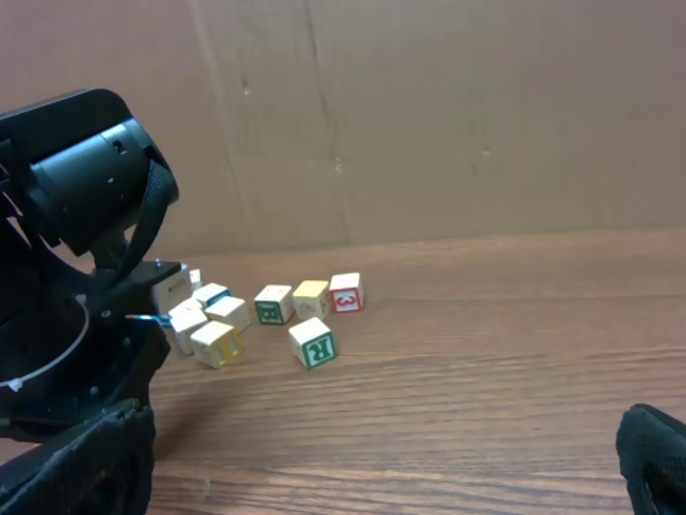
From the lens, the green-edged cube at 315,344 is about 40.7cm away.
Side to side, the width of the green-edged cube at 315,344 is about 3.4cm.
